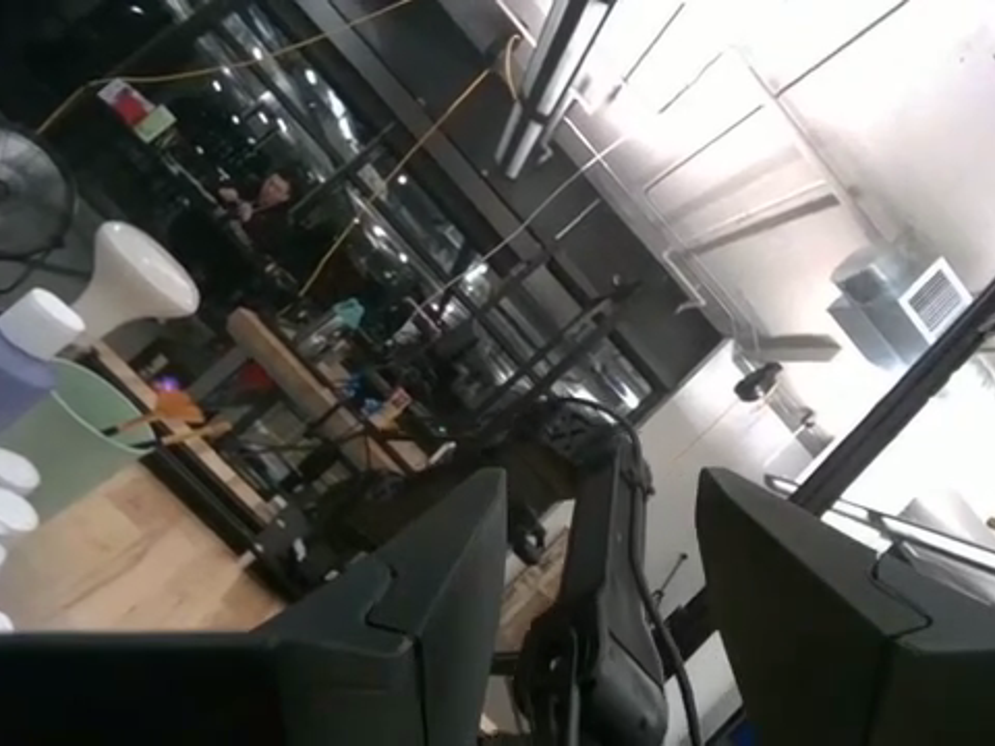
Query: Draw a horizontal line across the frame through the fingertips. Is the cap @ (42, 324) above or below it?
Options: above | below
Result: above
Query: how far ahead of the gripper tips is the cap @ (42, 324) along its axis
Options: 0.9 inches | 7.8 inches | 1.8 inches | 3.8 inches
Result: 7.8 inches
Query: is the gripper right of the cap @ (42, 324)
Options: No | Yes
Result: Yes
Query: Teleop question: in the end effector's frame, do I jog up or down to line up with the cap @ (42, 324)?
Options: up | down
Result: down
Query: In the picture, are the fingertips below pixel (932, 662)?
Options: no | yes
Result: no
